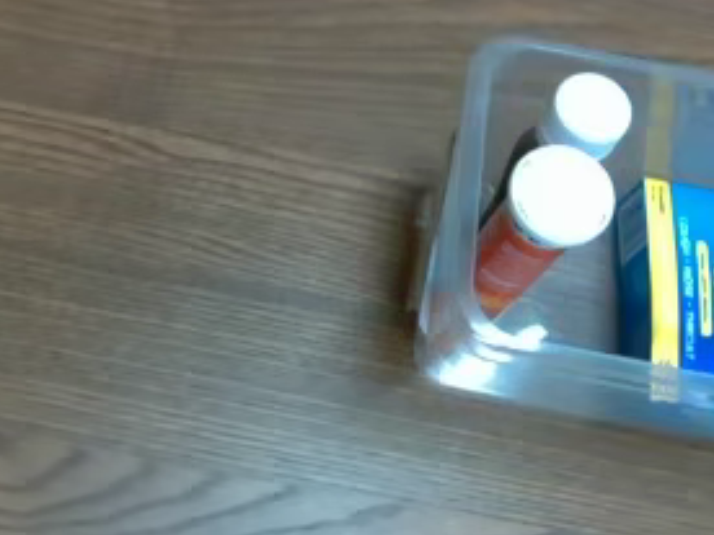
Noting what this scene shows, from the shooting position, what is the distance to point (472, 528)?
37.2 centimetres

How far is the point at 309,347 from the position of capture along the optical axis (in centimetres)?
38.8

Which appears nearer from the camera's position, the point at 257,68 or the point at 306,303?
the point at 306,303

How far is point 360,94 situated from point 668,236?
166 millimetres

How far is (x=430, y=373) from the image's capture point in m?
0.383

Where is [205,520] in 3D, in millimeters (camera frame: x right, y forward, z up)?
(-65, 349, -109)

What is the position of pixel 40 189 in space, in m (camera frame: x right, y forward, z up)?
(-0.150, 0.390, 0.037)

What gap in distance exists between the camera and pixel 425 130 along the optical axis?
44.5 cm

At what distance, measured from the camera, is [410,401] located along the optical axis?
388 millimetres

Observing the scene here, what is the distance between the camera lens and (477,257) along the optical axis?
12.69 inches

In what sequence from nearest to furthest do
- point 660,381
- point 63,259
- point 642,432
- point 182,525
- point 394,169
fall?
1. point 660,381
2. point 182,525
3. point 63,259
4. point 642,432
5. point 394,169

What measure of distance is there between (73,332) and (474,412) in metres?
0.187

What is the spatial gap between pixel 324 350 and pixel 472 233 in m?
0.108

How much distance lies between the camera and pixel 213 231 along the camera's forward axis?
400 mm

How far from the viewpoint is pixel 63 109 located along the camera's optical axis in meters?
0.409

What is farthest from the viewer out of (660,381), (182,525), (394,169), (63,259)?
(394,169)

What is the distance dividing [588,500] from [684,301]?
0.100m

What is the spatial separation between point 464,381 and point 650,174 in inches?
5.50

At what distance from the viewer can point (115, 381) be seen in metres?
0.364

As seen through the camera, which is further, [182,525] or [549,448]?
[549,448]

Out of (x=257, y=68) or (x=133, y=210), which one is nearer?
(x=133, y=210)

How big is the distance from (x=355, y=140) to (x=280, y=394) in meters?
0.138

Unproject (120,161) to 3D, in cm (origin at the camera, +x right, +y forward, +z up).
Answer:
(-11.5, 40.4, 5.1)
